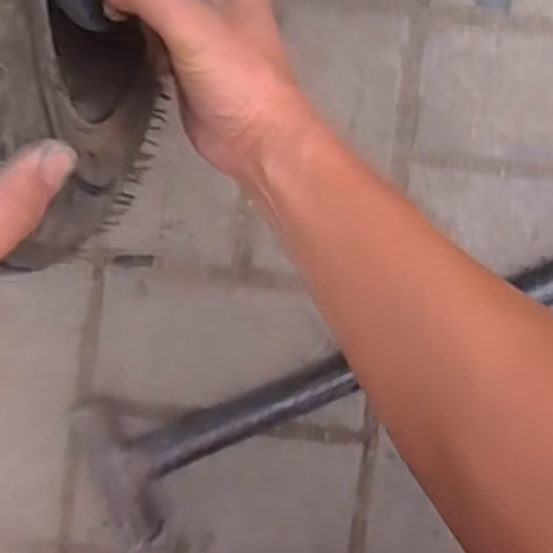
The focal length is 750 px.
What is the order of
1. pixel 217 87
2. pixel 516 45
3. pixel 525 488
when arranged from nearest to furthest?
1. pixel 525 488
2. pixel 217 87
3. pixel 516 45

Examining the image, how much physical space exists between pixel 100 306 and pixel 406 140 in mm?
243

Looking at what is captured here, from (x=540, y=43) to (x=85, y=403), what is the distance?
0.396m

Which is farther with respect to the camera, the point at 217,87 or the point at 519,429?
the point at 217,87

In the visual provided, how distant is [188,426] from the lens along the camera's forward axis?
51.8 cm

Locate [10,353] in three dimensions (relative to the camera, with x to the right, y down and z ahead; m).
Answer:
(-0.184, 0.051, 0.542)

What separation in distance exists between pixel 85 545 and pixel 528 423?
0.376m

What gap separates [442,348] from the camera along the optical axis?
0.300m

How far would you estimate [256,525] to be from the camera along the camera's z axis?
1.800 feet

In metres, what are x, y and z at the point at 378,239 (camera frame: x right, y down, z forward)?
(0.043, -0.016, 0.315)

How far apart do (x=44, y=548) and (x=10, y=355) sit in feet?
0.441

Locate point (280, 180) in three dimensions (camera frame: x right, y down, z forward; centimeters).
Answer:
(0.2, -4.3, 33.3)

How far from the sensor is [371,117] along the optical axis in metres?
0.511

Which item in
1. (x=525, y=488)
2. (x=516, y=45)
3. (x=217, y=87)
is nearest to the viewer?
(x=525, y=488)

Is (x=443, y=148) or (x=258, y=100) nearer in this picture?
(x=258, y=100)

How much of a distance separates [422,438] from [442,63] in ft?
0.963

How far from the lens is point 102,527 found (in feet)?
1.816

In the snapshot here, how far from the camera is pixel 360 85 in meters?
0.508

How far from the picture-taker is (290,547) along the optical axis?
0.551 m

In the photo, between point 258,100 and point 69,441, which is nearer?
point 258,100

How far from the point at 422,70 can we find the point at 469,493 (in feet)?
1.005

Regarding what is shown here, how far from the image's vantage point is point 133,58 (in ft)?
1.278

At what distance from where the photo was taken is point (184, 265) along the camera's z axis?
0.532 metres
